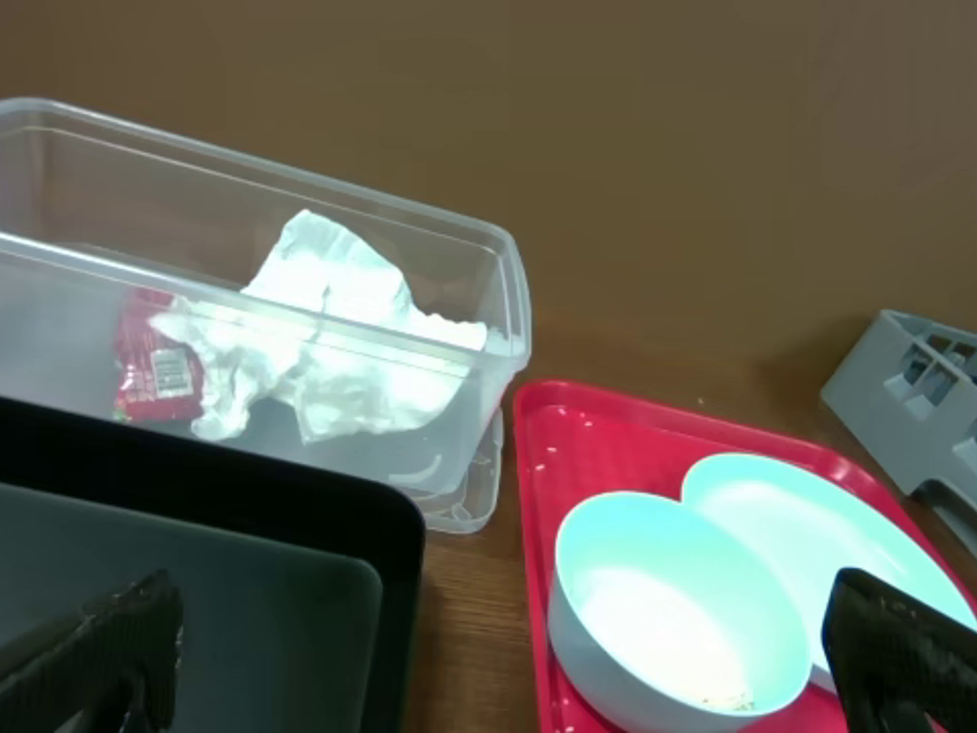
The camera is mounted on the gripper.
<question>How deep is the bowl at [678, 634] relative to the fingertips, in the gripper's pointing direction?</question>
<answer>That'd be 6.5 inches.</answer>
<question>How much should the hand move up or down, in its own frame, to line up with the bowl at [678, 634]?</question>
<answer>It's 7.5 inches down in the gripper's frame.</answer>
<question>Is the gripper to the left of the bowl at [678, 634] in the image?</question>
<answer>yes</answer>
